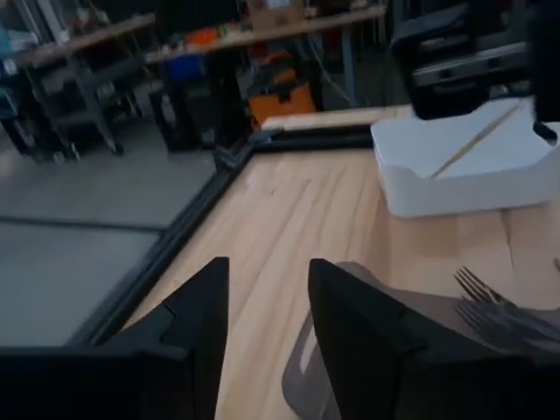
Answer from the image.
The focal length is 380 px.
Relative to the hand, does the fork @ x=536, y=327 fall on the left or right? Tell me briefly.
To reach the fork @ x=536, y=327, the hand has to go right.
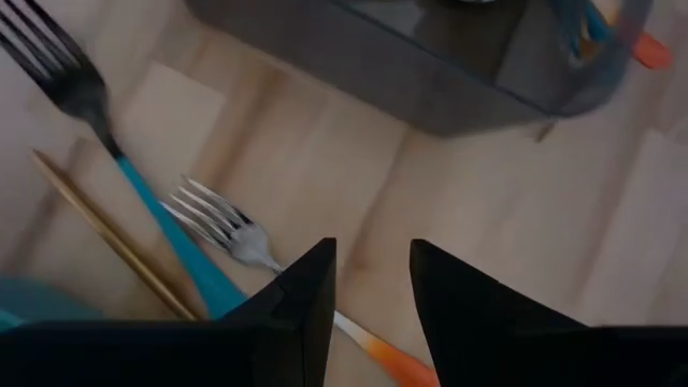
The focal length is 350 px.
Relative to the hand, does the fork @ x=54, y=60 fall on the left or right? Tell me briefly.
To reach the fork @ x=54, y=60, the hand has to go left.
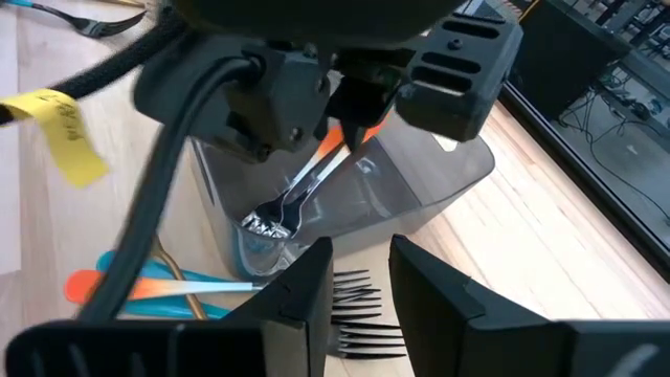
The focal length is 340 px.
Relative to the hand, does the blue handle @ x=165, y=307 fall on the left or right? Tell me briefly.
To reach the blue handle @ x=165, y=307, the hand has to go left.
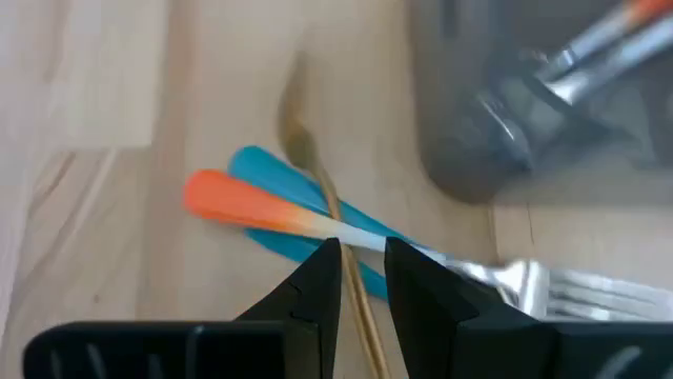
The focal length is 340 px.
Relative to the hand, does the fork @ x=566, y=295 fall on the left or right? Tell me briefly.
To reach the fork @ x=566, y=295, the hand has to go right.
